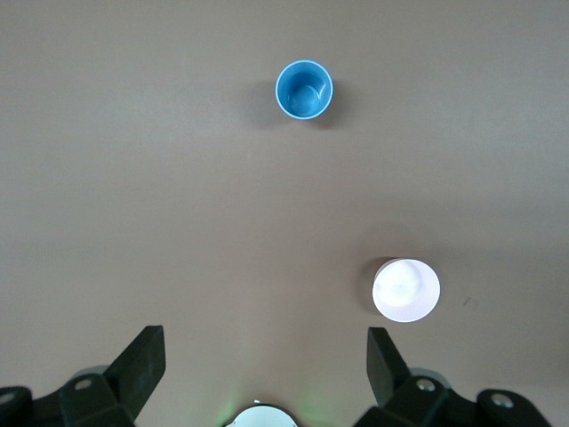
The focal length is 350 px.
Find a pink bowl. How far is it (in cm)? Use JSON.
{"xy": [406, 289], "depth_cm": 63.6}
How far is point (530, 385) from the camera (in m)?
0.669
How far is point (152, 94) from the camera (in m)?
0.606
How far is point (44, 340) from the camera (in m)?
0.700
